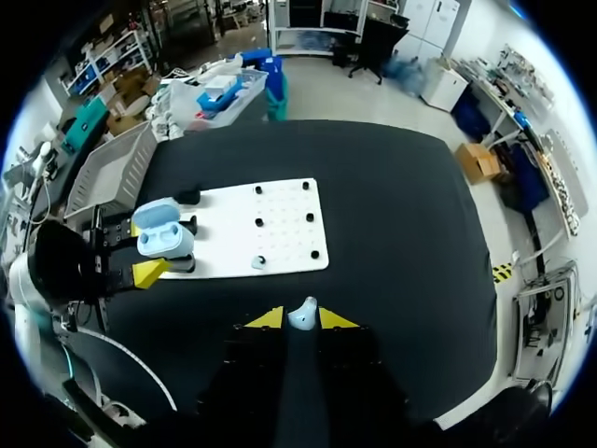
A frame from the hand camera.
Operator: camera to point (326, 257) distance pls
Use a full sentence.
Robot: In camera coordinates, point (326, 257) has a depth of 29.4 cm.
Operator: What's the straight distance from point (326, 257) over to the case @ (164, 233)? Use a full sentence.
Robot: The distance separating point (326, 257) and the case @ (164, 233) is roughly 22.4 cm.
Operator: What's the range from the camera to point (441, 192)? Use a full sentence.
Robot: From the viewpoint of this photo, point (441, 192) is 35.2 cm away.
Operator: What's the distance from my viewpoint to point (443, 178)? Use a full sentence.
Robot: From where the picture was taken, point (443, 178) is about 36.7 cm away.
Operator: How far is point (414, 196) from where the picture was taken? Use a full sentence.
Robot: Measured from the camera, point (414, 196) is 34.5 cm away.
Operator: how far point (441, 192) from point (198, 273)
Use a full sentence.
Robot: Point (441, 192) and point (198, 273) sit about 50.7 cm from each other.
